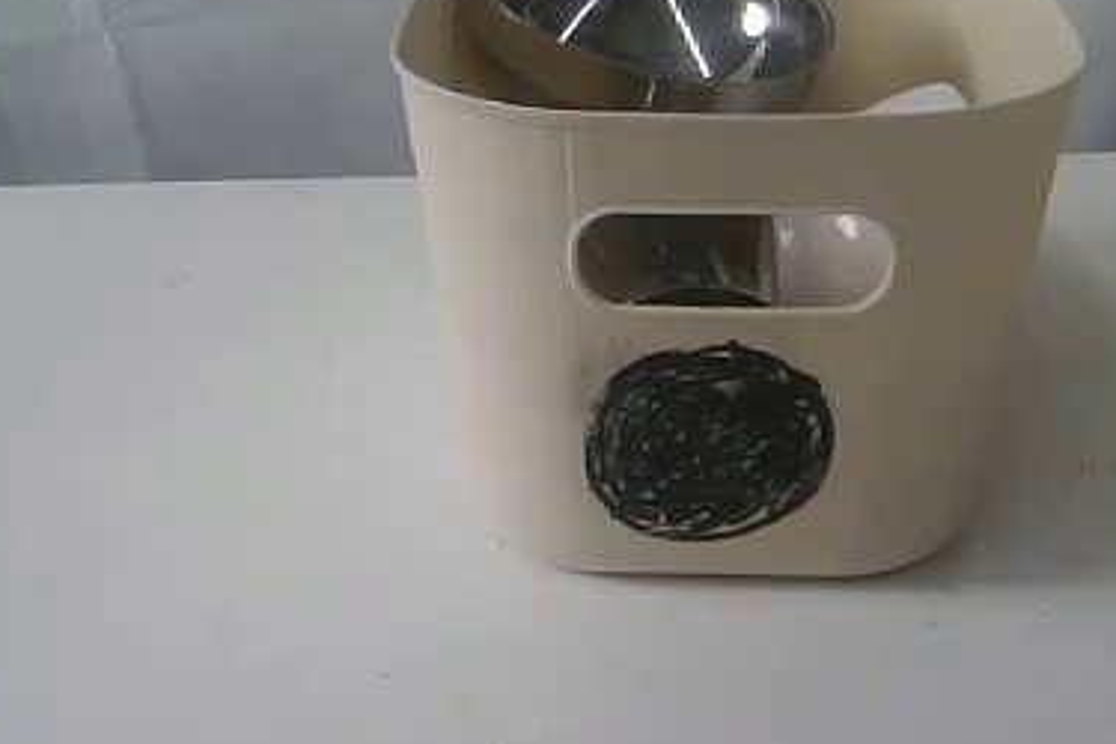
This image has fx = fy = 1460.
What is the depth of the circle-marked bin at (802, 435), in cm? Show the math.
Real size ~ 14.7 cm
Edges: (433, 242), (1034, 242)
Size in the image = 1034 - 433 = 601 px
Depth = focal length * real size / size in the image = 1460 * 14.7 / 601 = 35.7 cm
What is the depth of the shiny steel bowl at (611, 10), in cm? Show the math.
Real size ~ 11.8 cm
Edges: (462, 10), (828, 10)
Size in the image = 828 - 462 = 366 px
Depth = focal length * real size / size in the image = 1460 * 11.8 / 366 = 47.1 cm
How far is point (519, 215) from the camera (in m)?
0.34
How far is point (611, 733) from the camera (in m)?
0.37
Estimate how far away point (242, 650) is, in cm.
40.4
